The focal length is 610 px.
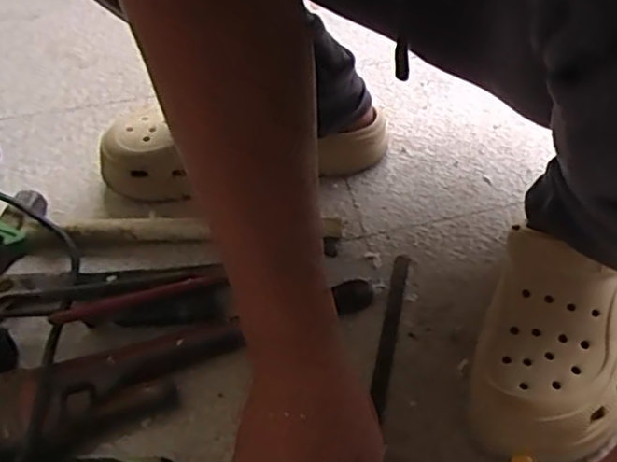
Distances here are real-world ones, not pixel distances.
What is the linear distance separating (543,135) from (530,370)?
345 millimetres

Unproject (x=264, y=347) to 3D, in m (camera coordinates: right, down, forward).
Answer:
(-0.020, 0.063, 0.334)

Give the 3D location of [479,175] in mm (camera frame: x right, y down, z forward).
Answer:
(185, -58, 628)

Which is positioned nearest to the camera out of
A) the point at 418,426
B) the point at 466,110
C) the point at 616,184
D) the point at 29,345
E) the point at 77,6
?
the point at 616,184

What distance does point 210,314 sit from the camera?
1.759 feet

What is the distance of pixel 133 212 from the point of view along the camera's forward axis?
25.98 inches

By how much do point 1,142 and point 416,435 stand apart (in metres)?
0.560

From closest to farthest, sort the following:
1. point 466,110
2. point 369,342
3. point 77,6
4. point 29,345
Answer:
point 369,342, point 29,345, point 466,110, point 77,6

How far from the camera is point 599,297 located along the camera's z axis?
16.58 inches

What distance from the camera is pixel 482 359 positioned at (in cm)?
41.6

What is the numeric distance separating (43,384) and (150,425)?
3.05 inches

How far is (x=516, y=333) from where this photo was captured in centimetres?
41.8

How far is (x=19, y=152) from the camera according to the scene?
74.0 cm

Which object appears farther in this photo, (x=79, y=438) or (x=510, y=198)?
(x=510, y=198)

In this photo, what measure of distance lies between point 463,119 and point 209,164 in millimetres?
430

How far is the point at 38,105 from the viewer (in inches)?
31.55

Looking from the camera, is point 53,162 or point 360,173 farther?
point 53,162

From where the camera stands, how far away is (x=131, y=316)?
20.69 inches

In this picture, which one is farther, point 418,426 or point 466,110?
point 466,110

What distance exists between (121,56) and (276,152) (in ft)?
1.890

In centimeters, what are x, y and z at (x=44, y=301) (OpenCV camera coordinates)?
(-20.7, 6.0, 55.5)

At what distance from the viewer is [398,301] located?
0.528 m

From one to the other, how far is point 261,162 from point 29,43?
27.07 inches
